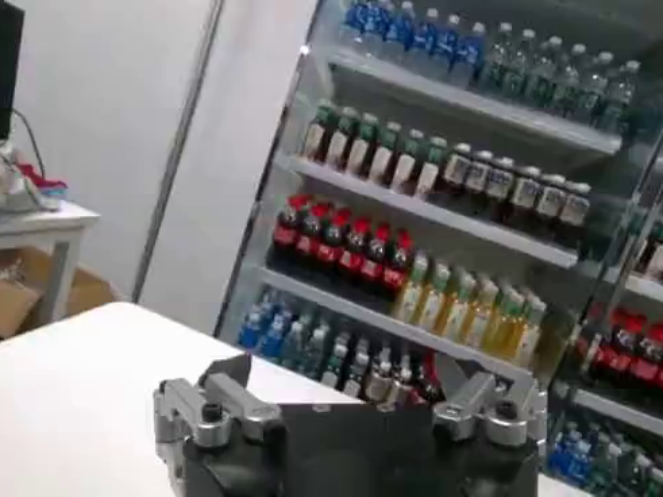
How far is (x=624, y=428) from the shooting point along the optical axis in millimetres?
1456

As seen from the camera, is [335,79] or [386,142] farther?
[335,79]

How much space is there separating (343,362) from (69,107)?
5.992ft

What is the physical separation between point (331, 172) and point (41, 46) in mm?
1776

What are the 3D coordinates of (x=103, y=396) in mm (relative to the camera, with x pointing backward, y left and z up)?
(-423, 222, -144)

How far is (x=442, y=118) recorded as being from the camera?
1614mm

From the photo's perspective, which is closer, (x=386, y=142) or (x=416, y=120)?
(x=386, y=142)

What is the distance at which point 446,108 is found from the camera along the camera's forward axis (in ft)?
4.855

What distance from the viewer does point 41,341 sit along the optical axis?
0.473 m

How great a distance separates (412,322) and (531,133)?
29.11 inches

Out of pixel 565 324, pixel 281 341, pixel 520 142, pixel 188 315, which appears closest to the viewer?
pixel 565 324

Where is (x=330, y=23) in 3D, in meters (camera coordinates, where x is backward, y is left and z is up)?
(-1.329, 0.005, 0.669)

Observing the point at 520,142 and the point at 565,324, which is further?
the point at 520,142

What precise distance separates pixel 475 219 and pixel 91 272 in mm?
1839

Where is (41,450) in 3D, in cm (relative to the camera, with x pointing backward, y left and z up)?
(-33.4, 22.5, -15.7)

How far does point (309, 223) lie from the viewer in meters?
1.390

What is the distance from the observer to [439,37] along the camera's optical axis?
1357mm

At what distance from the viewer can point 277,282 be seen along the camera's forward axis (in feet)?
4.524

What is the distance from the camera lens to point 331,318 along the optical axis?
1.563 m

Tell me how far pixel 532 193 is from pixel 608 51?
518 millimetres

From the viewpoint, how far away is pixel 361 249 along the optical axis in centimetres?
138.1

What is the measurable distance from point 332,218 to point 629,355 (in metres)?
0.958

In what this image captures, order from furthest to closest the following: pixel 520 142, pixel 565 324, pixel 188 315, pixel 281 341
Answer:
1. pixel 188 315
2. pixel 520 142
3. pixel 281 341
4. pixel 565 324
